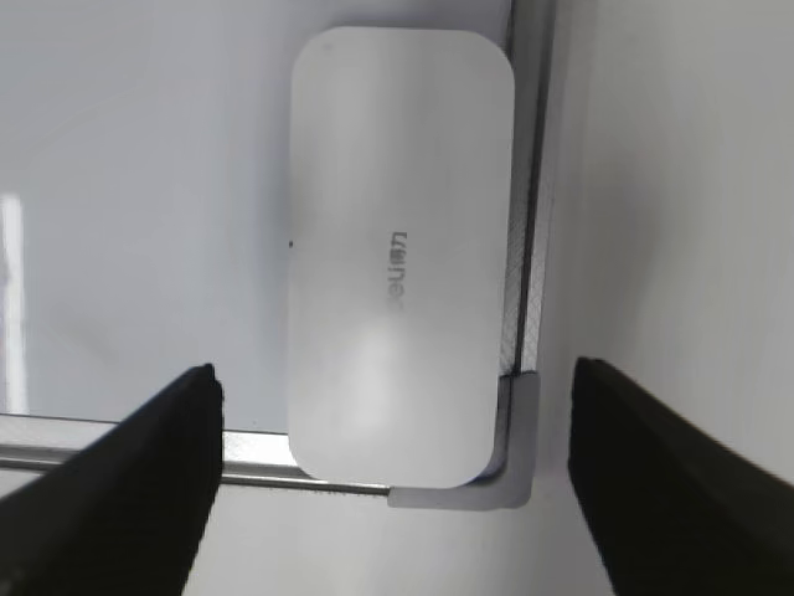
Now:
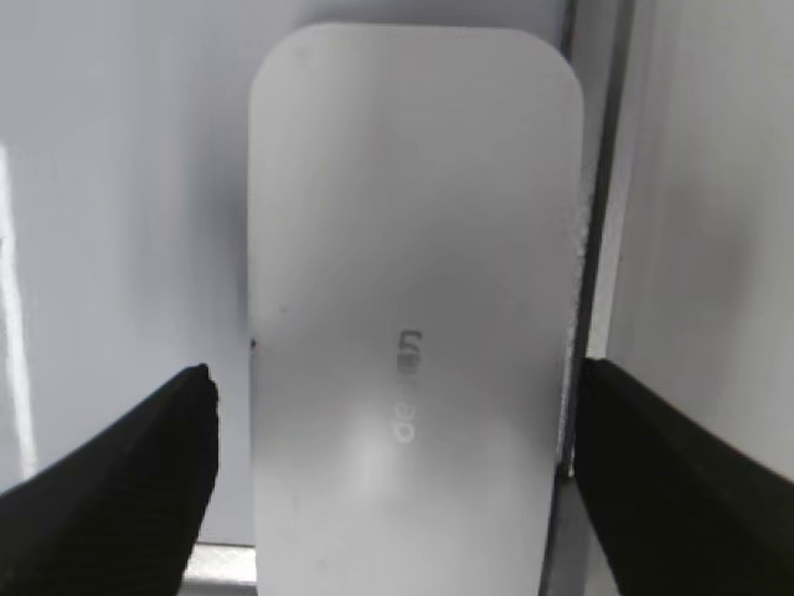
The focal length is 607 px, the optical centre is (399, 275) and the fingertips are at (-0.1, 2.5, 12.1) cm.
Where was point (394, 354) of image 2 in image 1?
[387, 249]
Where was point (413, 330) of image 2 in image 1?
[401, 232]
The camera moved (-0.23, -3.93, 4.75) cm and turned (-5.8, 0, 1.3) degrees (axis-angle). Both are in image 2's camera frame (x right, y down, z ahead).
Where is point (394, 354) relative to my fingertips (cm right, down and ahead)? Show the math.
Match in image 1: (387, 249)
Lens distortion: small
Without the rotation = (387, 249) rotated by (5.8, 0, -1.3) degrees = (386, 187)
Disparity in y = 187 - 354 = -167 px
Pixels from centre = 187 - 275 = -88 px
Depth = (focal length * move down - pixels from centre * move ahead) / disparity = (607 * (-3.93) - (-88) * 4.75) / (-167) = (-2385.51 - (-418)) / (-167) = -1967.51 / (-167) = 11.8 cm
Right of the camera = (x - centre x) * depth / focal length = (394 - 399) * 11.8 / 607 = -0.1 cm
Down from the camera = (y - centre y) * depth / focal length = (354 - 275) * 11.8 / 607 = 1.5 cm
Offset = (right, down, depth) - fingertips = (-0.1, 1.5, 11.8) - (-0.1, 2.5, 12.1) = (0.0, -1.0, -0.3) cm
Between the fingers? maybe
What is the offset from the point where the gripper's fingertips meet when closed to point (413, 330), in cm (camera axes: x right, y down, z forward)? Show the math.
Match in image 1: (401, 232)
Lens distortion: small
Without the rotation = (401, 232) rotated by (5.8, 0, -1.3) degrees = (399, 170)
Disparity in y = 170 - 330 = -160 px
Pixels from centre = 170 - 275 = -105 px
Depth = (focal length * move down - pixels from centre * move ahead) / disparity = (607 * (-3.93) - (-105) * 4.75) / (-160) = (-2385.51 - (-498.75)) / (-160) = -1886.76 / (-160) = 11.8 cm
Right of the camera = (x - centre x) * depth / focal length = (413 - 399) * 11.8 / 607 = 0.3 cm
Down from the camera = (y - centre y) * depth / focal length = (330 - 275) * 11.8 / 607 = 1.1 cm
Offset = (right, down, depth) - fingertips = (0.3, 1.1, 11.8) - (-0.1, 2.5, 12.1) = (0.4, -1.4, -0.3) cm
Between the fingers? maybe
